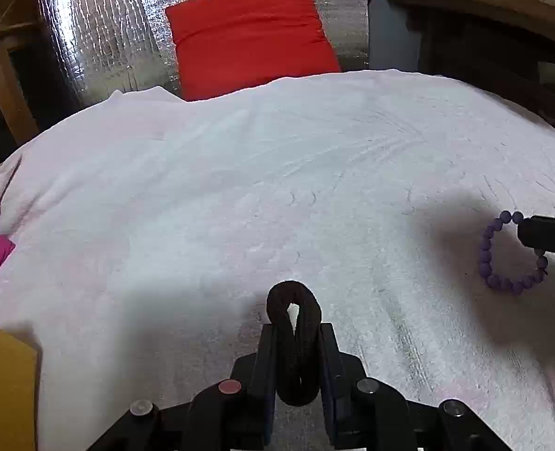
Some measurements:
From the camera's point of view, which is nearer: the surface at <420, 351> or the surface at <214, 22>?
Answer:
The surface at <420, 351>.
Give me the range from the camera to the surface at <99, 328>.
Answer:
17.5 centimeters.
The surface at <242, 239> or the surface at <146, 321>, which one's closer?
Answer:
The surface at <146, 321>.
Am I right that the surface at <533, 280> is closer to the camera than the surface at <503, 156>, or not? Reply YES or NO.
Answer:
YES.
